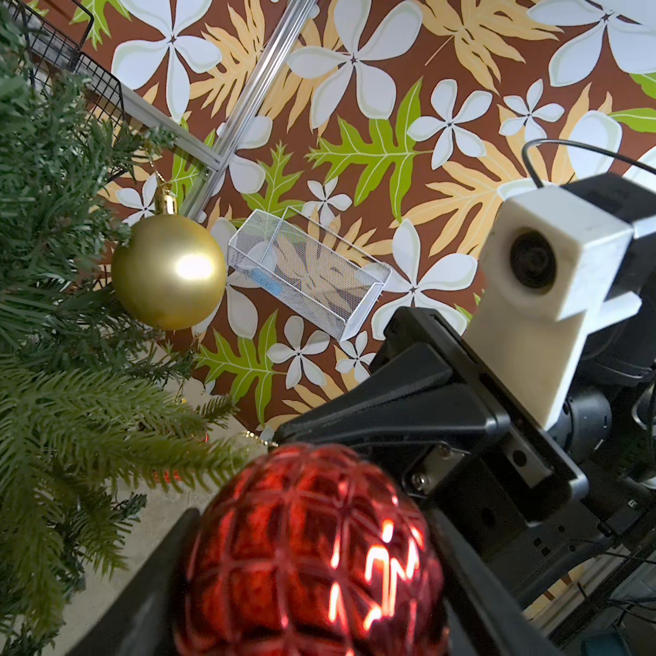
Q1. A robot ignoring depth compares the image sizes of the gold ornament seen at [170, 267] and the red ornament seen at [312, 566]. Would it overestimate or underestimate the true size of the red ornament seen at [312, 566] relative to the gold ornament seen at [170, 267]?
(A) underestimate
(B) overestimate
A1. (B)

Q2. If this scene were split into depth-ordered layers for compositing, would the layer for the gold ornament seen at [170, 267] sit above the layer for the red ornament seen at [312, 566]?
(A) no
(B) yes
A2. (A)

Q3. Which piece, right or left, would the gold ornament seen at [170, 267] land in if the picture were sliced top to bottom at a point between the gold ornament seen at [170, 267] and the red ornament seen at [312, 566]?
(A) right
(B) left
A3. (B)

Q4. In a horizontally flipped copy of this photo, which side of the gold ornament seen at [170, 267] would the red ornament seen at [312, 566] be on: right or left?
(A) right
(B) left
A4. (B)

